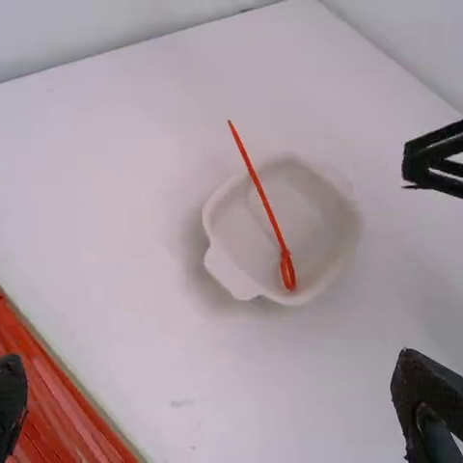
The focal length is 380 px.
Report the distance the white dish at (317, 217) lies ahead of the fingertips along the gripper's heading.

~356 mm.

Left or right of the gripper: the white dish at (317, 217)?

Right.

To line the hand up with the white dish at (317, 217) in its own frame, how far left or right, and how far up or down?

Right 133 mm; down 112 mm.

